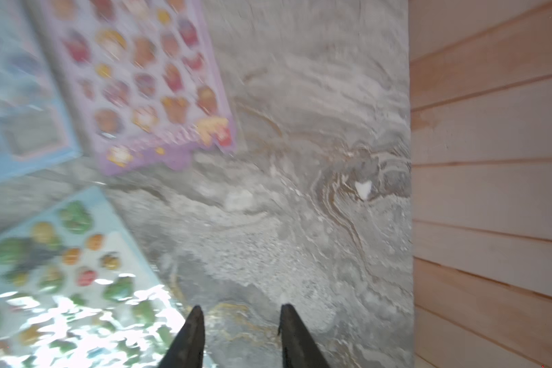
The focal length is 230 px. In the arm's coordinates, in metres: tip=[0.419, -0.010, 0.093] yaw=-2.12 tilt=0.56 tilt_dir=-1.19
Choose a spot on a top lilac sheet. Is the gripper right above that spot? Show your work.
Top lilac sheet: at (129, 35)
Spot straight below the gripper: (208, 257)
Gap right in the image ≈ -0.053 m
Gap up in the image ≈ 0.142 m
Image right, in the arm's axes = (cos(yaw), sin(yaw)) = (cos(-2.12), sin(-2.12)) = (-0.522, -0.853)
Image up, in the arm's axes = (-sin(yaw), cos(yaw)) = (0.853, -0.522)
Move = gap right · image right + gap up · image up = -0.053 · (-0.522, -0.853) + 0.142 · (0.853, -0.522) = (0.149, -0.029) m
Goal = tip + move = (0.419, -0.010) + (0.149, -0.029) = (0.568, -0.039) m
Distance to move = √(0.149² + (-0.029)²) = 0.152 m
Lined up (within 0.02 m)? 0.152 ≥ 0.02, so no
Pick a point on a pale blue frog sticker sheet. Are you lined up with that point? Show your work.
Pale blue frog sticker sheet: at (2, 134)
Spot straight below the gripper: (208, 257)
Gap right in the image ≈ -0.119 m
Gap up in the image ≈ 0.079 m
Image right, in the arm's axes = (cos(yaw), sin(yaw)) = (cos(-2.12), sin(-2.12)) = (-0.522, -0.853)
Image up, in the arm's axes = (-sin(yaw), cos(yaw)) = (0.853, -0.522)
Move = gap right · image right + gap up · image up = -0.119 · (-0.522, -0.853) + 0.079 · (0.853, -0.522) = (0.130, 0.060) m
Goal = tip + move = (0.419, -0.010) + (0.130, 0.060) = (0.549, 0.050) m
Distance to move = √(0.130² + 0.060²) = 0.143 m
Lined up (within 0.02 m)? 0.143 ≥ 0.02, so no
